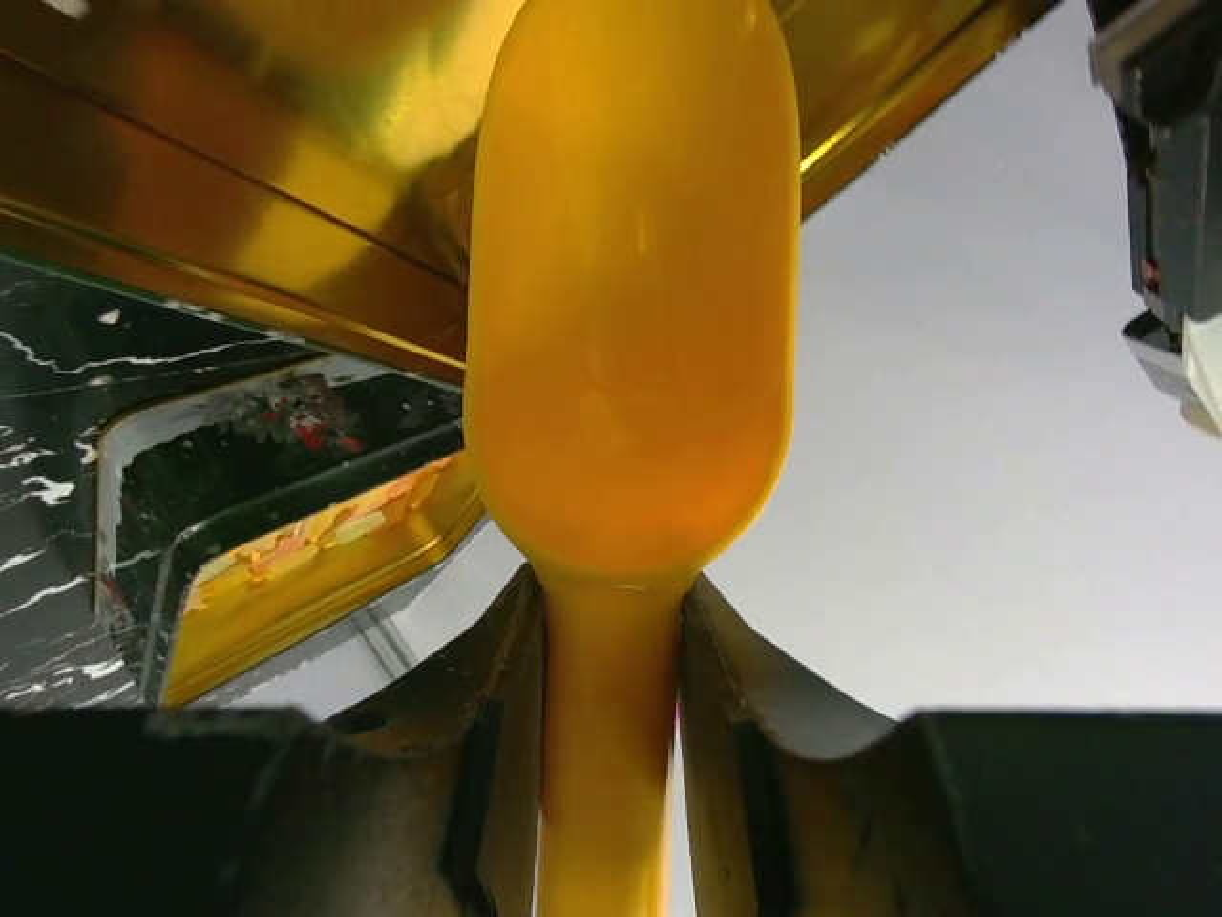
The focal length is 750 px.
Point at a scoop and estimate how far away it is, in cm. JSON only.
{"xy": [634, 220], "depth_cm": 11.3}
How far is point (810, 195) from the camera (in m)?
0.182
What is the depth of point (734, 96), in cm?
11.3
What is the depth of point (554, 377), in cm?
11.9
